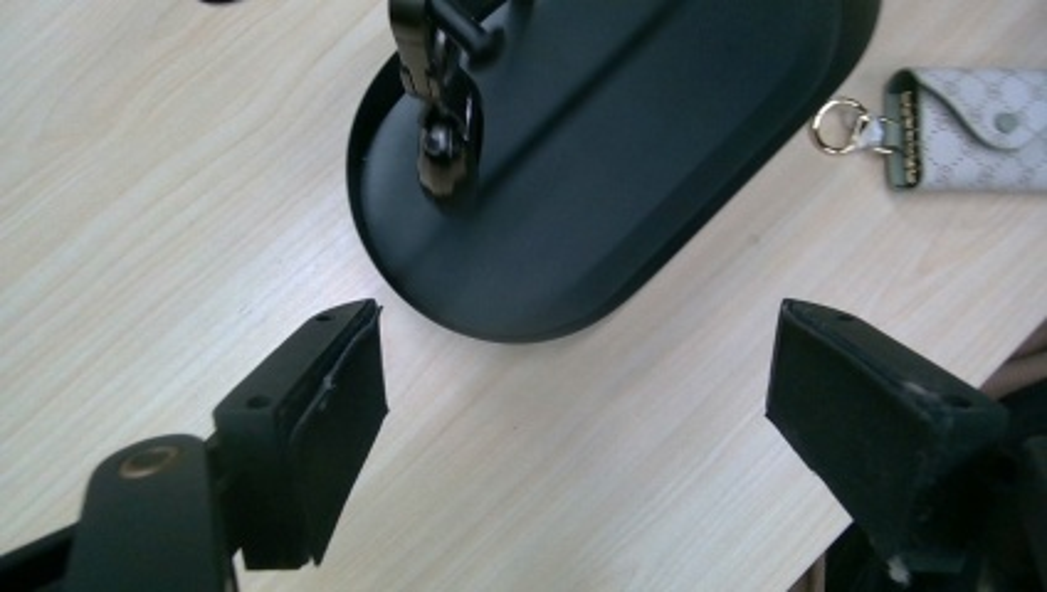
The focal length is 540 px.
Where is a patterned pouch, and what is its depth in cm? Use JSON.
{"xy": [961, 129], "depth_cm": 27.0}
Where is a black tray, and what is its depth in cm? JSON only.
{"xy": [648, 94], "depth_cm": 27.5}
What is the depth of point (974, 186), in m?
0.280
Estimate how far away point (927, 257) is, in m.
0.293
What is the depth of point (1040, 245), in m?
0.301
